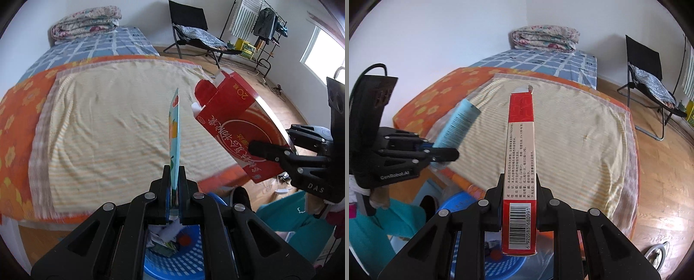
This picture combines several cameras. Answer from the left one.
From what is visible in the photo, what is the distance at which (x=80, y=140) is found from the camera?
0.740 ft

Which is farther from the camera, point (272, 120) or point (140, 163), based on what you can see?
point (140, 163)

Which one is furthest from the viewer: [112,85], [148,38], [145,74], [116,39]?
[148,38]

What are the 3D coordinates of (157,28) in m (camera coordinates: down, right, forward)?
(-1.450, -0.206, 1.357)

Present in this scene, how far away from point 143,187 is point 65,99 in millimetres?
319

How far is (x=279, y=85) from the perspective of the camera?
6.046 feet

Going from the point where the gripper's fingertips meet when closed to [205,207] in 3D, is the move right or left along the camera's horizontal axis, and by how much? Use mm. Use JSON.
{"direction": "right", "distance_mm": 19}

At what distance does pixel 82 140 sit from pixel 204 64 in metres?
1.67

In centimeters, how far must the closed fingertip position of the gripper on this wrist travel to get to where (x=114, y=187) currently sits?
13.5

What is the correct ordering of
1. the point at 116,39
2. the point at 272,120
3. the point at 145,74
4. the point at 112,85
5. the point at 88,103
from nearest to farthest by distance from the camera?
1. the point at 272,120
2. the point at 88,103
3. the point at 112,85
4. the point at 145,74
5. the point at 116,39

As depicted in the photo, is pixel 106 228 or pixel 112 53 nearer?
pixel 106 228

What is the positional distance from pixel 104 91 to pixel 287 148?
40.6 centimetres

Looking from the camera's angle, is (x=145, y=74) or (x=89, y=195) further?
(x=145, y=74)

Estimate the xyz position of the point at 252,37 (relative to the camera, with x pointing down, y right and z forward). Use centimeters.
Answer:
(-176.7, 143.3, 156.7)

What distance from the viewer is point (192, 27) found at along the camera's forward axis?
1120mm

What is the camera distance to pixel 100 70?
1.243ft

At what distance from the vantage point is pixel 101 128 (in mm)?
257

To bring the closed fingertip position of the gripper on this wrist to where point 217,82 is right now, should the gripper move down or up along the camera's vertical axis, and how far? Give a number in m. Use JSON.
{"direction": "up", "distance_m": 0.094}

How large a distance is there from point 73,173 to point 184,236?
1.413 ft

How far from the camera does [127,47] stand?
64.5cm

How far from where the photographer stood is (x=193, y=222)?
2.55 inches

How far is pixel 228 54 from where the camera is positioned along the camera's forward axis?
74.49 inches

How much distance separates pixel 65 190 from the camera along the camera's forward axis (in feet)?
0.54

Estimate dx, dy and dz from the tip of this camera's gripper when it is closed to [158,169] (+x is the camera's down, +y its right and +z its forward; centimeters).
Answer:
(2.8, -2.7, 11.2)

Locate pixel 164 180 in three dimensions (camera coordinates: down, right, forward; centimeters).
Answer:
(3.3, -0.6, 9.3)

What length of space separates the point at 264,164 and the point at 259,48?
2.68 metres

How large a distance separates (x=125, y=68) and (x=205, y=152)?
0.39m
